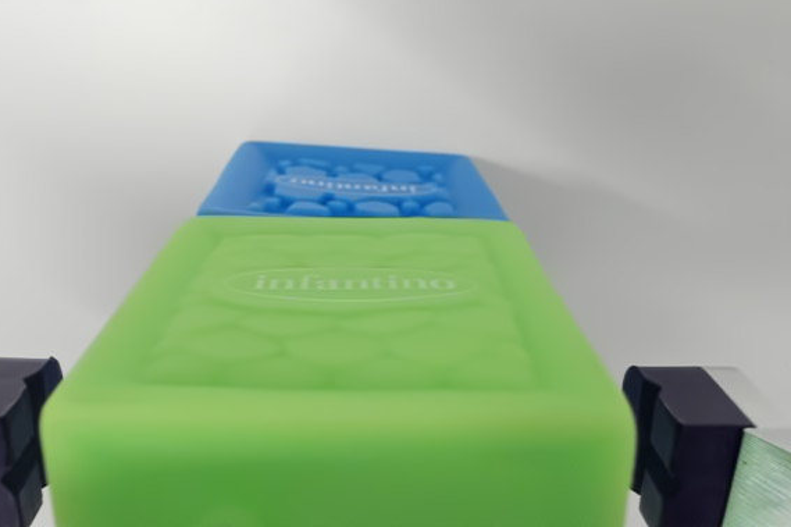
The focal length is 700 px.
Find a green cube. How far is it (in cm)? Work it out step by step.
Position in the image: (298, 373)
Edge pixels: (72, 371), (605, 371)
Size in pixels = 605 - 72 = 533 px
True size: about 5.3 cm
Depth = focal length * true size / size in pixels = 700 * 5.3 / 533 = 7.0 cm
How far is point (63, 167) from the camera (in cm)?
16.6
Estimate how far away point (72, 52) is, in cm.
15.8
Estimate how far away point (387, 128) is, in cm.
16.2
